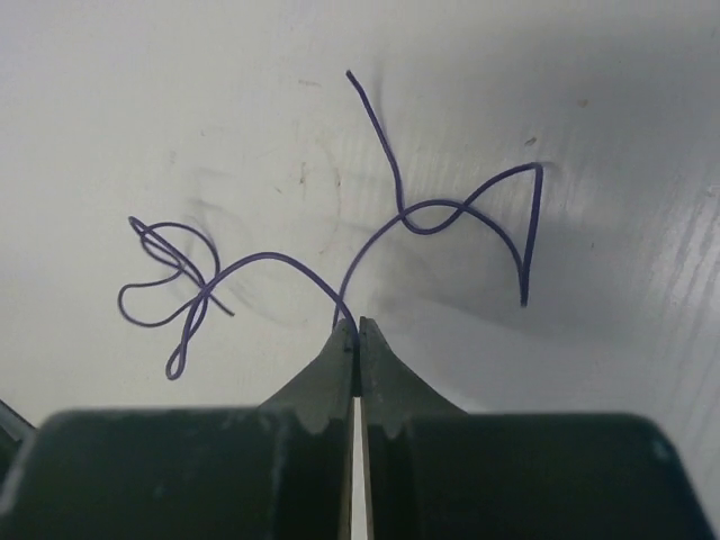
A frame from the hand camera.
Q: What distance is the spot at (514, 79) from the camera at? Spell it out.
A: one hundred thirty millimetres
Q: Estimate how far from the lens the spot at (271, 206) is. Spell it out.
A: one hundred eighty-three millimetres
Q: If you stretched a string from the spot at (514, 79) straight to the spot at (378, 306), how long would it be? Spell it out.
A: eighty-eight millimetres
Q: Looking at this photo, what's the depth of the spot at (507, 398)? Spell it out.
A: one hundred forty-eight millimetres
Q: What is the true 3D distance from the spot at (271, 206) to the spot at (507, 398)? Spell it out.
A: one hundred seventeen millimetres
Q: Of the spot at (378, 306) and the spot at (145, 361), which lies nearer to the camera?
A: the spot at (378, 306)
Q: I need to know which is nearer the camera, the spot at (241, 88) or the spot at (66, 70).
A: the spot at (241, 88)
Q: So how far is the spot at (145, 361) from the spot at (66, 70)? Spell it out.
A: one hundred sixty-five millimetres
